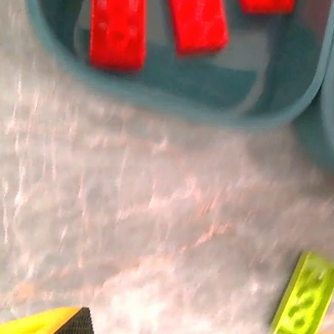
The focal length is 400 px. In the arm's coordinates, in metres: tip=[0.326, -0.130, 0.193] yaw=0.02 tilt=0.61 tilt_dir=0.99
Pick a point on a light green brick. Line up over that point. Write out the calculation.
Light green brick: pixel (305, 298)
Where the gripper would land: (136, 242)
Gap right in the picture ~ 0.118 m
Gap up in the picture ~ -0.046 m
Picture right, in the arm's axes = (cos(yaw), sin(yaw)) = (cos(0.02), sin(0.02)) = (1.000, 0.020)
Picture up, in the arm's axes = (-sin(yaw), cos(yaw)) = (-0.020, 1.000)
Move = gap right * picture right + gap up * picture up = 0.118 * (1.000, 0.020) + (-0.046) * (-0.020, 1.000) = (0.119, -0.044) m
Goal = tip + move = (0.326, -0.130) + (0.119, -0.044) = (0.445, -0.174) m
Distance to move = sqrt(0.119**2 + (-0.044)**2) = 0.127 m
Lined up before the move (within 0.02 m)? 0.127 >= 0.02, so no
